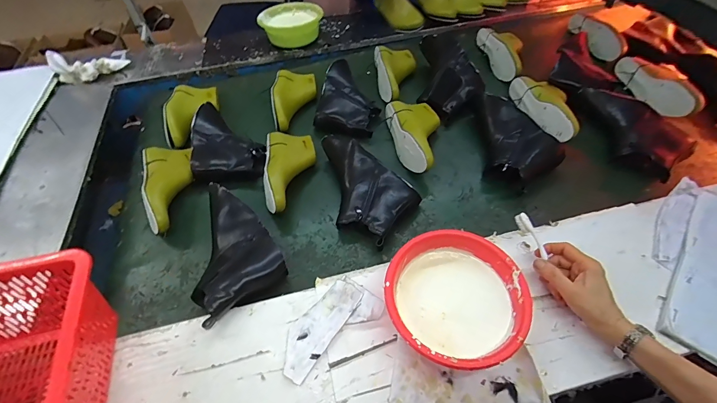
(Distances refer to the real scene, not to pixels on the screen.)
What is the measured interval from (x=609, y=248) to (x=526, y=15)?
0.88 m

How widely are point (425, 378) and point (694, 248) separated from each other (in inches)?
19.54

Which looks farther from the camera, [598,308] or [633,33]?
[633,33]

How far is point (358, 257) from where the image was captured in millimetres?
628

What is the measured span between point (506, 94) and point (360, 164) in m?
0.51

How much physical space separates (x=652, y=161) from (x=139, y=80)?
127.3 cm

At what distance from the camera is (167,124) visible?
80.8cm

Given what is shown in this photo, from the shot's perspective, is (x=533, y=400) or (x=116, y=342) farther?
(x=116, y=342)

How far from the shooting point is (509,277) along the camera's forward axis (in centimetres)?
49.5

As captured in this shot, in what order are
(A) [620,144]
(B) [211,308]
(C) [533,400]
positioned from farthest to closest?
(A) [620,144], (B) [211,308], (C) [533,400]

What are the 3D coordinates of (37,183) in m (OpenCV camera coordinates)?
(-0.693, -0.039, 0.741)

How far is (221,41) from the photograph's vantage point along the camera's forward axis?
3.615 ft

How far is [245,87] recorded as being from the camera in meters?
1.05

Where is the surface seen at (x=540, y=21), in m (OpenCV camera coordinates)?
(0.620, -0.614, 1.173)

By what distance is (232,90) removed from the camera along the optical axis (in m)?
1.04

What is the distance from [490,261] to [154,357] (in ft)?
1.69

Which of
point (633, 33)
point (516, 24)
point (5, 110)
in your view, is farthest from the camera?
point (516, 24)

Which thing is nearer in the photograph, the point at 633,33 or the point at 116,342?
the point at 116,342

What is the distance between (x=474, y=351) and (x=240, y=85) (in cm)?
95.6

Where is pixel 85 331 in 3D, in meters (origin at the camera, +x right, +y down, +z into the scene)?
(-0.346, 0.165, 0.436)

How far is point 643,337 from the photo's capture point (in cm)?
43.9

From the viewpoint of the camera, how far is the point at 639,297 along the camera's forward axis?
530mm

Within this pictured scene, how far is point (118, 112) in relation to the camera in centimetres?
100.7
